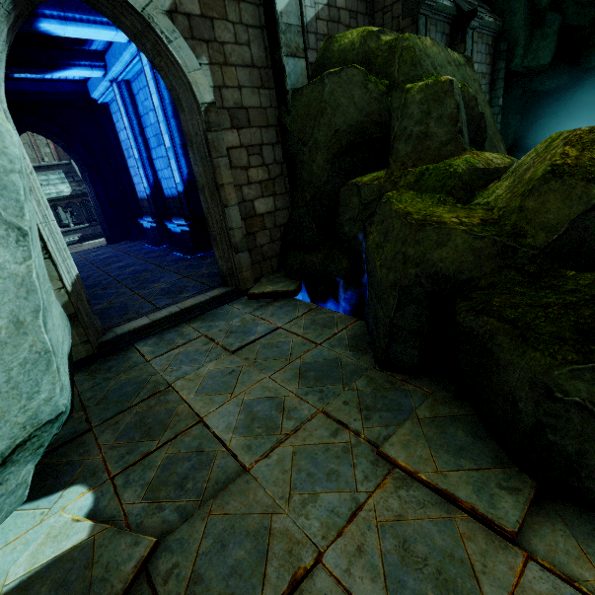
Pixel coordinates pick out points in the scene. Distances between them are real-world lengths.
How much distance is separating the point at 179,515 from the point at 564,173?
437cm

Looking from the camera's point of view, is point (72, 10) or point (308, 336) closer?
point (308, 336)

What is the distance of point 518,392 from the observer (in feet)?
7.28

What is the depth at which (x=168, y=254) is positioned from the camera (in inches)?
428

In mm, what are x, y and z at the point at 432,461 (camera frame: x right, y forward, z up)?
(1099, 2573, -1332)

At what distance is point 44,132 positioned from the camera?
12.3 m

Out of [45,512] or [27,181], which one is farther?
[45,512]

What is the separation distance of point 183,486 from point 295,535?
44.1 inches

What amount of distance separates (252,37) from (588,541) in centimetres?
787

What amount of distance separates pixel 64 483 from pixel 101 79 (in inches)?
511

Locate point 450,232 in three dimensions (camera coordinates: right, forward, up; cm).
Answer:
(153, 316, 65)

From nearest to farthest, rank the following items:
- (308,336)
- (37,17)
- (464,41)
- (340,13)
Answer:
(308,336) → (37,17) → (340,13) → (464,41)

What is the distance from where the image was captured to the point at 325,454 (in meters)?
2.86

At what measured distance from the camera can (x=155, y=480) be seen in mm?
2886

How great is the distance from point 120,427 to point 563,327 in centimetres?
427

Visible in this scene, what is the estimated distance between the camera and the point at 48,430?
2539mm

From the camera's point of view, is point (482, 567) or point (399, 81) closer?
point (482, 567)

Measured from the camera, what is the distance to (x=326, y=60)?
6796 mm

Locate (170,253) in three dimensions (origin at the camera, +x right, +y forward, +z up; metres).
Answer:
(-4.43, 10.97, 1.54)

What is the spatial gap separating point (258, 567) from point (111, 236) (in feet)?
50.9

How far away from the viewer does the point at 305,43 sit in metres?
6.18

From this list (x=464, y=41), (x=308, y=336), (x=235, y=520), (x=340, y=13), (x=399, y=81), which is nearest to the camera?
(x=235, y=520)

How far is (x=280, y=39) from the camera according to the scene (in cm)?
581
